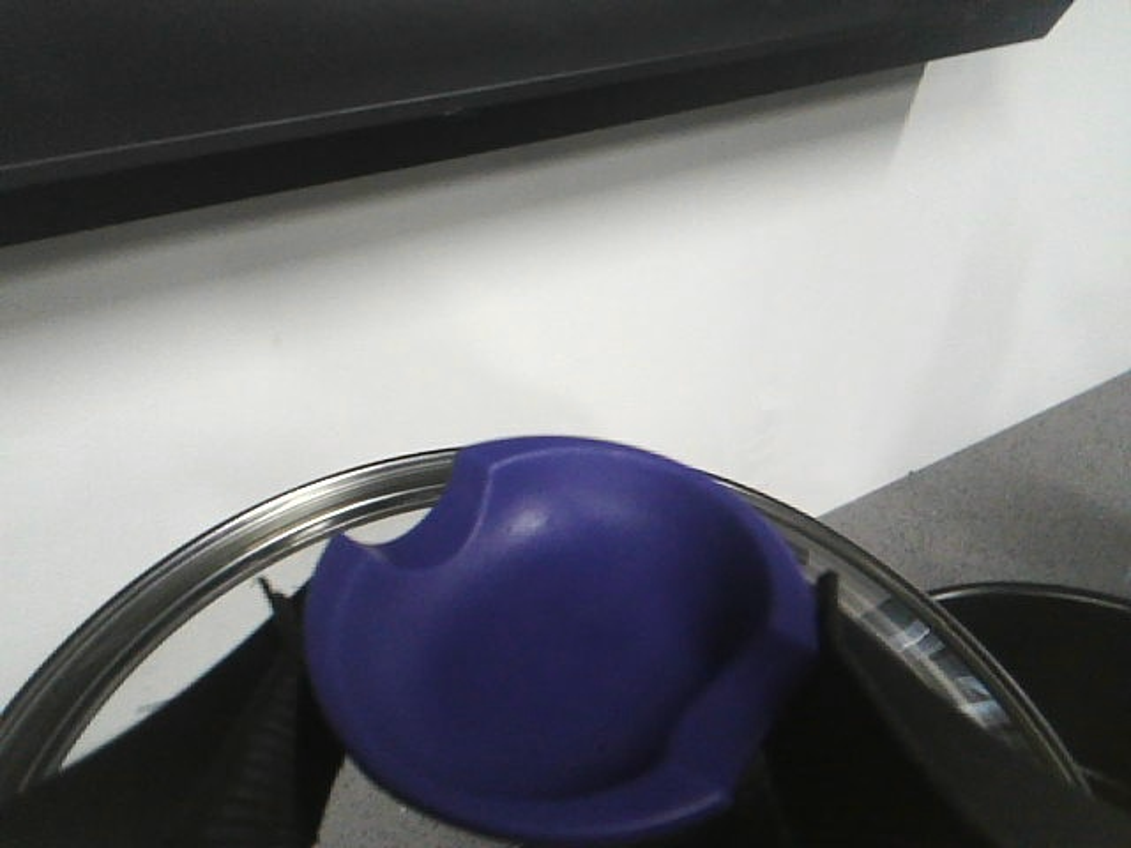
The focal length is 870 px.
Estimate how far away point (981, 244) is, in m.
0.554
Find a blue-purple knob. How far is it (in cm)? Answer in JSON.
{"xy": [568, 661], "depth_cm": 10.6}
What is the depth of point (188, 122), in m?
0.255
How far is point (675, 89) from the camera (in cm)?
32.8
